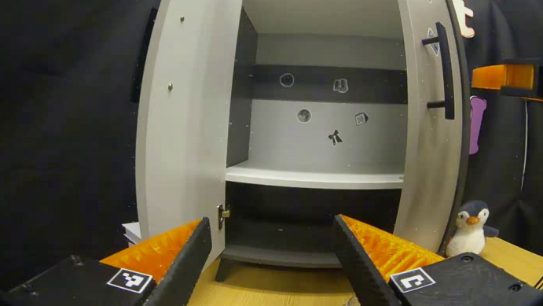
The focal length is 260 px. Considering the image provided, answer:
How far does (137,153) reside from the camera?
0.218m

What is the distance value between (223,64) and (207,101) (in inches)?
3.86

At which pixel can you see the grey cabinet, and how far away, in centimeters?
(321,90), 67.1 centimeters

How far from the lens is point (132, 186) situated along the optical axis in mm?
922

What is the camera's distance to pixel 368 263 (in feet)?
0.324

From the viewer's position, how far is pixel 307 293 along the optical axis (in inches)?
19.96

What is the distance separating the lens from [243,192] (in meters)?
0.650

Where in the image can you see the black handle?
[446, 70]

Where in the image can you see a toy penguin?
(467, 225)

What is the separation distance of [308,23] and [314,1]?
0.397 ft

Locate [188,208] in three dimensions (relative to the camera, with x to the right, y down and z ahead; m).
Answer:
(-0.110, 0.088, 0.318)

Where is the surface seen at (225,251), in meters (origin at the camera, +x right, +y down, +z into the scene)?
(-0.091, 0.232, 0.476)

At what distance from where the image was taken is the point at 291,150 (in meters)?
0.708

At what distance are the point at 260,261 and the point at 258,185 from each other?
28.2 centimetres

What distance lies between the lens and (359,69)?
2.126ft

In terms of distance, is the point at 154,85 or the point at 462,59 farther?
the point at 462,59

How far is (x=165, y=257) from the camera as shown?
10.8cm

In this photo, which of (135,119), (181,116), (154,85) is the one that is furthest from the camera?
(135,119)

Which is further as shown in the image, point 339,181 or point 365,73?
point 365,73

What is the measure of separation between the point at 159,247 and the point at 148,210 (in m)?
0.129

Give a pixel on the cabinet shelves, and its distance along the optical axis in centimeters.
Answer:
[313,178], 47.7 centimeters
